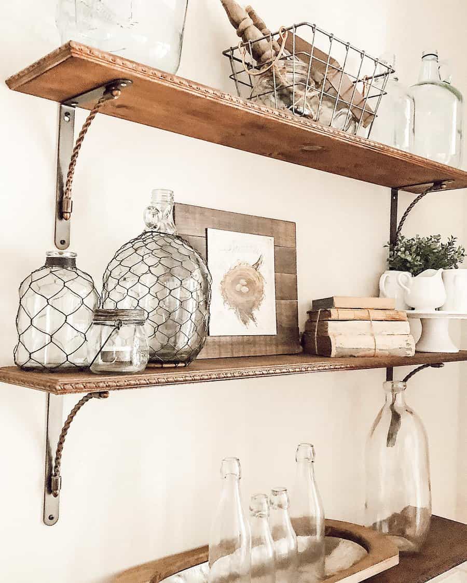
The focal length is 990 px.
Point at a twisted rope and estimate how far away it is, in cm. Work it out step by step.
Location: (77, 149)
Edge pixels: (62, 214), (113, 88)
Size in the image = √((113 - 62)² + (214 - 88)²) = 136 px
Real size ≈ 22.9 cm
Distance = focal length × real size / size in the image = 990 × 22.9 / 136 = 166.7 cm
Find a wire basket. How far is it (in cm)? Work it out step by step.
Location: (312, 77)
Edge pixels: (223, 52), (382, 97)
Size in the image = √((382 - 223)² + (97 - 52)²) = 165 px
Real size ≈ 32.7 cm
Distance = focal length × real size / size in the image = 990 × 32.7 / 165 = 196.2 cm
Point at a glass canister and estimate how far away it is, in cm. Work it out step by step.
Location: (162, 285)
Edge pixels: (153, 190), (180, 364)
Size in the image = √((180 - 153)² + (364 - 190)²) = 176 px
Real size ≈ 29.9 cm
Distance = focal length × real size / size in the image = 990 × 29.9 / 176 = 168.2 cm
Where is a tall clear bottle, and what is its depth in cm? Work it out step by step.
Location: (398, 473)
Edge pixels: (392, 381), (402, 551)
Size in the image = √((402 - 392)² + (551 - 381)²) = 170 px
Real size ≈ 37.2 cm
Distance = focal length × real size / size in the image = 990 × 37.2 / 170 = 216.6 cm
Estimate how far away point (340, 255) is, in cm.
225.1
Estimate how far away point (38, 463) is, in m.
1.707
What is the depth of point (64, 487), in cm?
174.1
